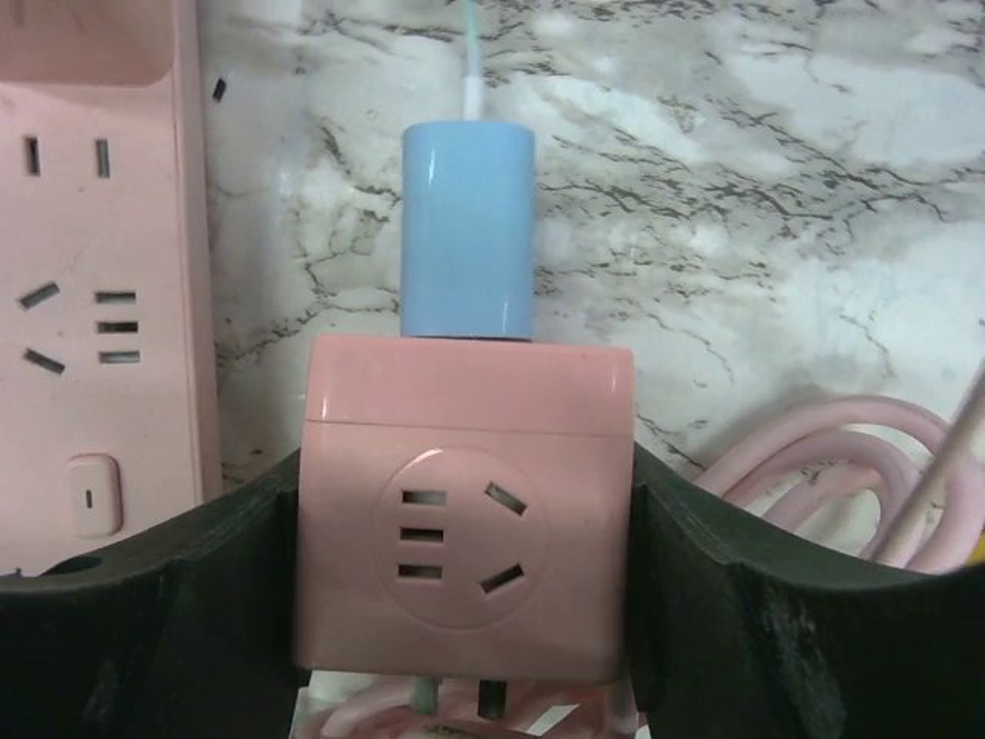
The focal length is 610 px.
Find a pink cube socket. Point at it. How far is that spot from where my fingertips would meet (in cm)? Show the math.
Where the fingertips would meet: pixel (471, 452), depth ≈ 14.9 cm
Pink cube socket: pixel (464, 516), depth ≈ 10.2 cm
Ahead = object depth − fingertip depth = 10.2 − 14.9 = -4.7 cm
Right of the fingertips ≈ 0.1 cm
Down from the fingertips ≈ 0.5 cm
Straight-line distance = √(ahead² + right² + down²) = √((-4.7)² + 0.1² + 0.5²) = 4.7 cm
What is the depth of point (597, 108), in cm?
15.4
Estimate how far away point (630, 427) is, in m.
0.106
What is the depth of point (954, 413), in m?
0.163
